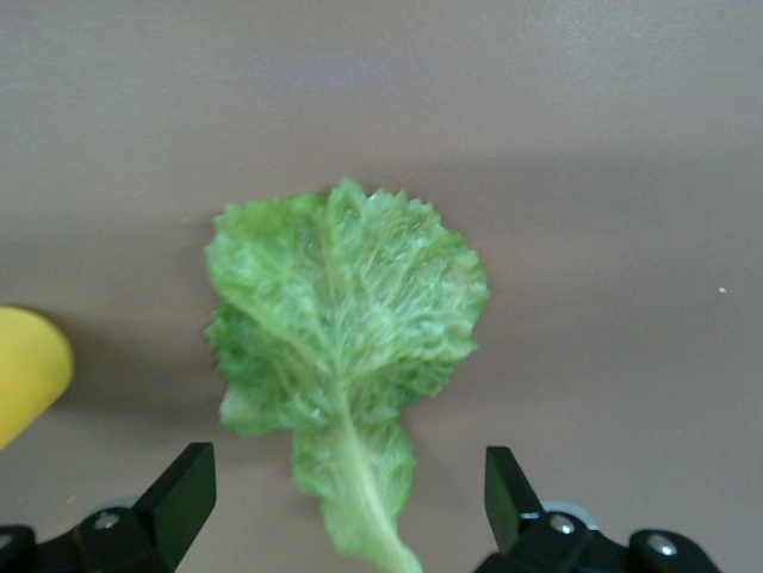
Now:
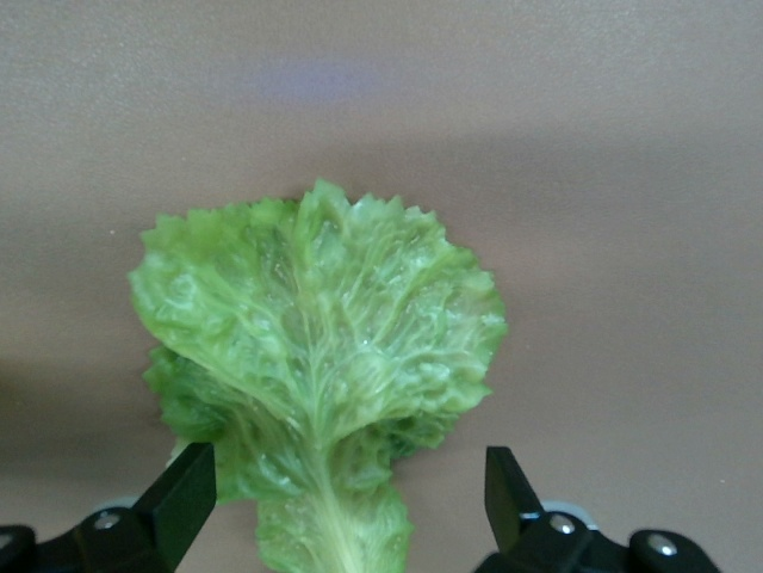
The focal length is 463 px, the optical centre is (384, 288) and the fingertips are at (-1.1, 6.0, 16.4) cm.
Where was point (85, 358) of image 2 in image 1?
[160, 318]
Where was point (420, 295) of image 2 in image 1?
[420, 269]
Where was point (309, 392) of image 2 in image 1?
[334, 342]
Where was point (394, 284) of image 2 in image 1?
[400, 259]
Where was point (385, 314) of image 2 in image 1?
[393, 283]
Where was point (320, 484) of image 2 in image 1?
[342, 416]
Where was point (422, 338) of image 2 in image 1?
[422, 302]
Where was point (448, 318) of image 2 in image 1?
[443, 287]
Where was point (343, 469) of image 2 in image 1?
[361, 406]
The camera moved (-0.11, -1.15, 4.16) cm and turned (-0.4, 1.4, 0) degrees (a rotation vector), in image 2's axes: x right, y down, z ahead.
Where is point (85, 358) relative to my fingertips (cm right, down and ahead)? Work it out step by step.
Match in image 1: (160, 318)
Lens distortion: small
With the camera's turn undone = (160, 318) rotated by (0.4, -1.4, 0) degrees = (146, 315)
Disparity in x = 146 - 85 = 61 px
Pixels from centre = 146 - 384 = -238 px
Depth = (focal length · move right - pixels from centre · move ahead) / disparity = (463 · (-0.11) - (-238) · 4.16) / 61 = (-50.93 - (-990.08)) / 61 = 939.15 / 61 = 15.4 cm
Right of the camera ≈ -10.1 cm
Down from the camera ≈ 2.4 cm
From the fingertips = (right, down, depth) - fingertips = (-10.1, 2.4, 15.4) - (-1.1, 6.0, 16.4) = (-9.0, -3.6, -1.0) cm
Between the fingers? no
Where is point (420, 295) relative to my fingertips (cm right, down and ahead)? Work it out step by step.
Match in image 1: (420, 269)
Lens distortion: small
With the camera's turn undone = (420, 269) rotated by (0.4, -1.4, 0) degrees = (409, 266)
Disparity in y = 266 - 295 = -29 px
Pixels from centre = 266 - 288 = -22 px
Depth = (focal length · move down - pixels from centre · move ahead) / disparity = (463 · (-1.15) - (-22) · 4.16) / (-29) = (-532.45 - (-91.52)) / (-29) = -440.93 / (-29) = 15.2 cm
Right of the camera = (x - centre x) · depth / focal length = (420 - 384) · 15.2 / 463 = 1.2 cm
Down from the camera = (y - centre y) · depth / focal length = (295 - 288) · 15.2 / 463 = 0.2 cm
From the fingertips = (right, down, depth) - fingertips = (1.2, 0.2, 15.2) - (-1.1, 6.0, 16.4) = (2.3, -5.8, -1.2) cm
Between the fingers? no
